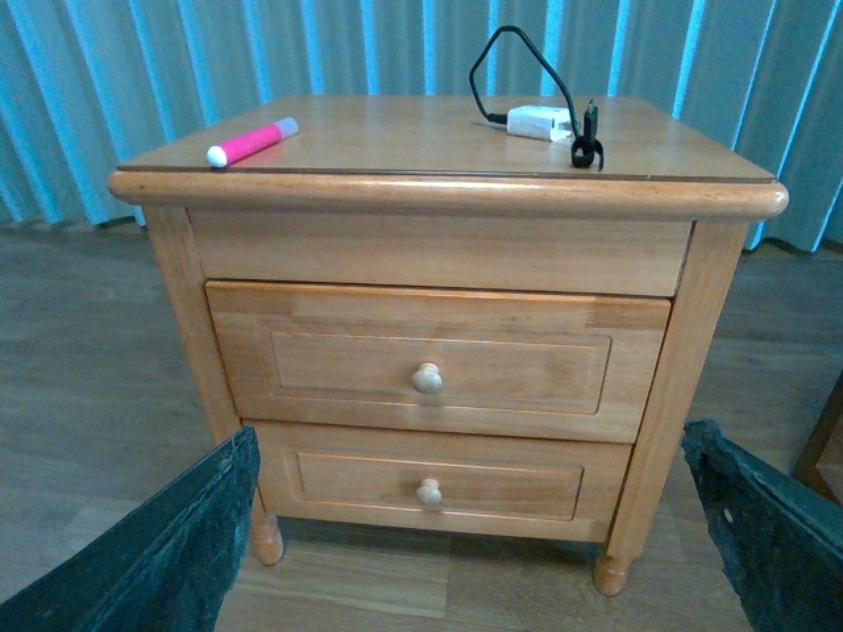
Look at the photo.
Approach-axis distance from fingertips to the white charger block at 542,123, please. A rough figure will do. 40 cm
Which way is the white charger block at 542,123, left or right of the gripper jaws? right
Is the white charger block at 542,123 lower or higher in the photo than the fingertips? higher
